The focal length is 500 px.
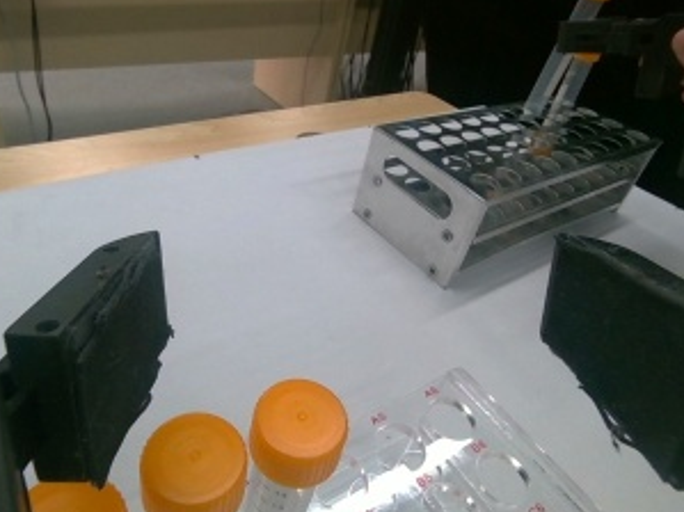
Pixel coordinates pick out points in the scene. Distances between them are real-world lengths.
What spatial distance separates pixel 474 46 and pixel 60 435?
152.0 cm

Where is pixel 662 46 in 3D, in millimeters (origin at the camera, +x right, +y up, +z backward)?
(207, 136, -336)

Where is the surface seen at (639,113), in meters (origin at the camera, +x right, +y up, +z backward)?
(0.630, 0.305, -1.101)

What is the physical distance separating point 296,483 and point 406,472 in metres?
0.066

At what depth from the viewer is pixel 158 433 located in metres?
0.096

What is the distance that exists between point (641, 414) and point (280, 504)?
0.076 m

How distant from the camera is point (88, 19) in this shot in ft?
4.257

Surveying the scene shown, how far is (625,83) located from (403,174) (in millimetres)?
988

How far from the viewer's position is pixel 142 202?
35.5 cm

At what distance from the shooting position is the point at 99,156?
16.83 inches

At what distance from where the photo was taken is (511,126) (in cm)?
39.9

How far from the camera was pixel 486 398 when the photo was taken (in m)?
0.185

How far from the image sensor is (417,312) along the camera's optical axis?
322 mm

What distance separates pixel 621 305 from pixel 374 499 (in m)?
0.099

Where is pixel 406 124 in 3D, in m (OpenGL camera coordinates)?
(0.046, 0.096, -0.368)

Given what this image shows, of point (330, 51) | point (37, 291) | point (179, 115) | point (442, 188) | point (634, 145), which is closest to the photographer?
point (37, 291)

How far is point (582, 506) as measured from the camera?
0.161m

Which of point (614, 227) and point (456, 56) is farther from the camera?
point (456, 56)

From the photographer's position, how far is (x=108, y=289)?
0.073 m

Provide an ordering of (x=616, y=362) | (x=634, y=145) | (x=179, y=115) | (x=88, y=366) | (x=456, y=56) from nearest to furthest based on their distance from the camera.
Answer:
(x=88, y=366) < (x=616, y=362) < (x=634, y=145) < (x=456, y=56) < (x=179, y=115)

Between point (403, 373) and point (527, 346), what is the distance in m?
0.090

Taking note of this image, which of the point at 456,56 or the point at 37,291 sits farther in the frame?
the point at 456,56

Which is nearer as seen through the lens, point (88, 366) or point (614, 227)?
point (88, 366)
